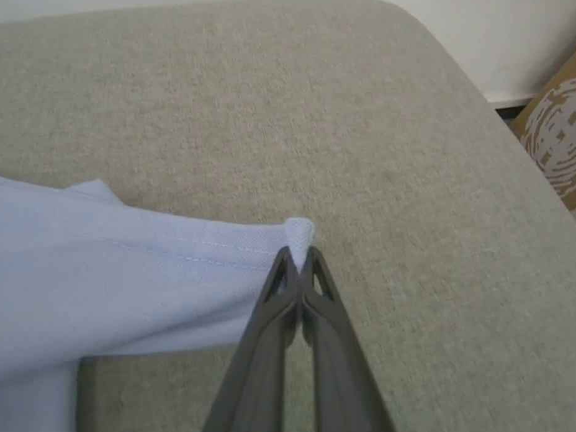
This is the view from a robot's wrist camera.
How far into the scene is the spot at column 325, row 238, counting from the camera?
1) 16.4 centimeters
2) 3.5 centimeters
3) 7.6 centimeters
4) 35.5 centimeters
1
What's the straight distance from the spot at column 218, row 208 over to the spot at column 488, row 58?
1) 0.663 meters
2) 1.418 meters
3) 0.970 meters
1
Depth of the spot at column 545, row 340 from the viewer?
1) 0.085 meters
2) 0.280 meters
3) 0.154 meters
3
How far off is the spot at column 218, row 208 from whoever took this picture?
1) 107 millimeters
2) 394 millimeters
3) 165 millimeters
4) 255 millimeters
3
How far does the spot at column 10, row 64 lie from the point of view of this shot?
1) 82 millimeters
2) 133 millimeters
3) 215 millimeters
3
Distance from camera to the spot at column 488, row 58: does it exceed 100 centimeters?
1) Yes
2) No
2
